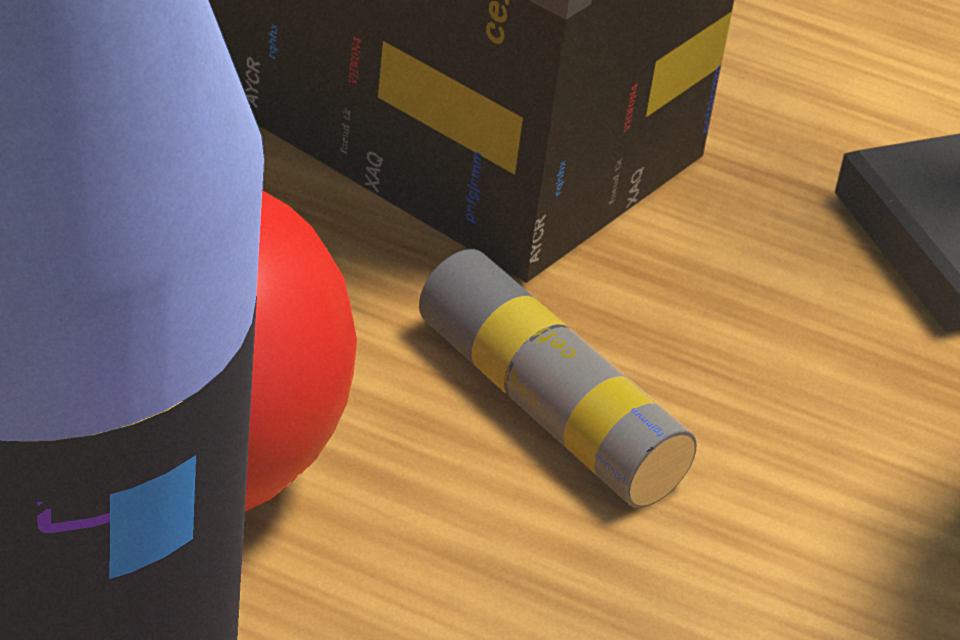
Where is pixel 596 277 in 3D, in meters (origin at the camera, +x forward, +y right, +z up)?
(0.521, 0.025, 0.009)

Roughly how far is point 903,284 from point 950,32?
107 millimetres

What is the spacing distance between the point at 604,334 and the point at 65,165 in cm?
23.9

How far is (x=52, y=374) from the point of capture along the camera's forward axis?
294 millimetres

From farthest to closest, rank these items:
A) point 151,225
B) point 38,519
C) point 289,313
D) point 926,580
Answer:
1. point 926,580
2. point 289,313
3. point 38,519
4. point 151,225

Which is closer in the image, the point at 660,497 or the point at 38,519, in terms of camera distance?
the point at 38,519

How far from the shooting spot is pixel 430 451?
474 millimetres

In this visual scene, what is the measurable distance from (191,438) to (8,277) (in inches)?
1.60

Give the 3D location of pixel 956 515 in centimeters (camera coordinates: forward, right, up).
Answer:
(47.6, 9.4, -3.8)

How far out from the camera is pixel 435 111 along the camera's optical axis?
509 millimetres

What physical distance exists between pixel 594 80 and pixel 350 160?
0.218 feet

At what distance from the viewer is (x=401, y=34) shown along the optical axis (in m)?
0.505

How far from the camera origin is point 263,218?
1.411ft

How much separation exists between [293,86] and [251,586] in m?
0.137

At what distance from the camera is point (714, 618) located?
17.63 inches

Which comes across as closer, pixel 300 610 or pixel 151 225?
pixel 151 225

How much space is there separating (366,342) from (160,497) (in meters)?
0.183

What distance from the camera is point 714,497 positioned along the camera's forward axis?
1.550ft

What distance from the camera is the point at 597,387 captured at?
46.6cm

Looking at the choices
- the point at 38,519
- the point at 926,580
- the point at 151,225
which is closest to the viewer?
the point at 151,225

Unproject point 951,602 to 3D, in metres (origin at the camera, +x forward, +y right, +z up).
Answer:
(0.457, 0.089, -0.053)

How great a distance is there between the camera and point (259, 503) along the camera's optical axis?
1.446 ft

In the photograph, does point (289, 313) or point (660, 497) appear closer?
point (289, 313)
